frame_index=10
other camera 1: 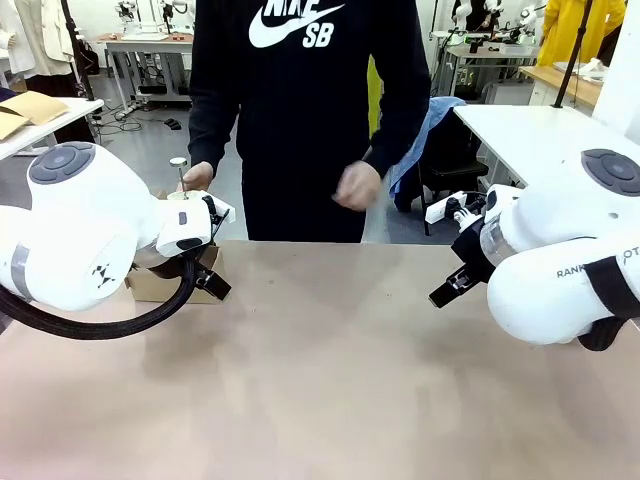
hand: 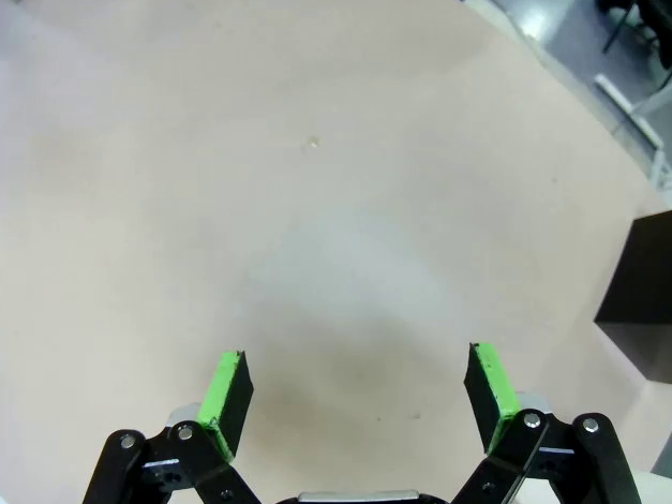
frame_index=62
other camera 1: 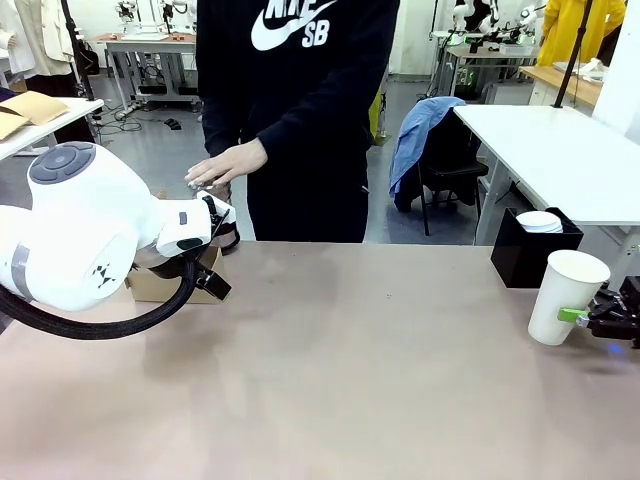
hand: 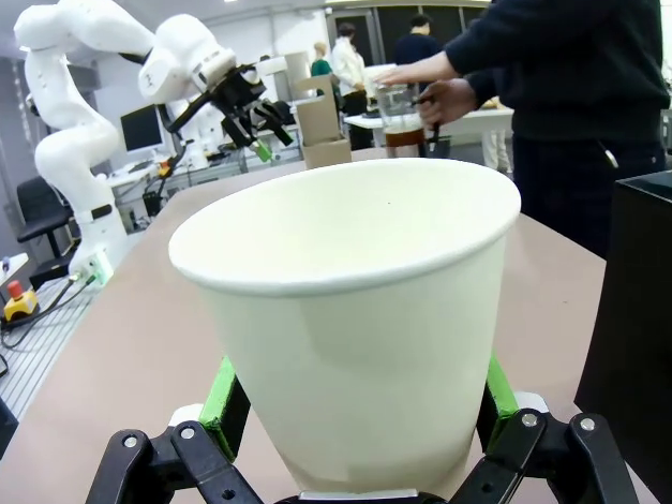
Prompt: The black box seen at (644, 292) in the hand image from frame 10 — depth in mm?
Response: 227 mm

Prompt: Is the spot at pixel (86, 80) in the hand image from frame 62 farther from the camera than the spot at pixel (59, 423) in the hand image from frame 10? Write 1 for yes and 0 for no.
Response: 1

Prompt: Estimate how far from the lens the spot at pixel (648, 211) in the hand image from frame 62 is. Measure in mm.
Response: 127 mm

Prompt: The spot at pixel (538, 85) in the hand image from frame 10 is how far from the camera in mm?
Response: 286 mm

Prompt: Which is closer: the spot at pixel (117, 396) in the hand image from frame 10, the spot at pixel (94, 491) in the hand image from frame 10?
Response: The spot at pixel (94, 491) in the hand image from frame 10

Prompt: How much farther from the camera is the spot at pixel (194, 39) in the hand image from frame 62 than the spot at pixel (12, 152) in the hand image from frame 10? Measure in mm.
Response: 375 mm

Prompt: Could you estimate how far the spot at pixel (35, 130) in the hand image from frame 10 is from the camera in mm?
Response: 232 mm

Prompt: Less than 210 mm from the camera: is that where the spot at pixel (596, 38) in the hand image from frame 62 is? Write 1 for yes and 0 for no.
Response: 0

